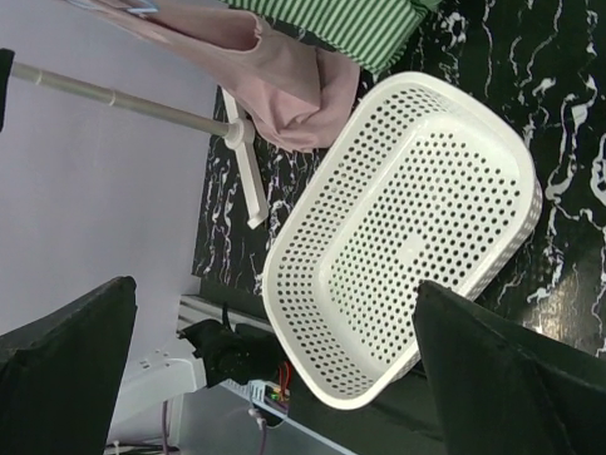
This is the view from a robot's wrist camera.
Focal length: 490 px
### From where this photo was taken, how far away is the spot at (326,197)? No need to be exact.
25 inches

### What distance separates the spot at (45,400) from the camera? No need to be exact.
4 inches

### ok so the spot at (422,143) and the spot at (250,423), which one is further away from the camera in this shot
the spot at (250,423)

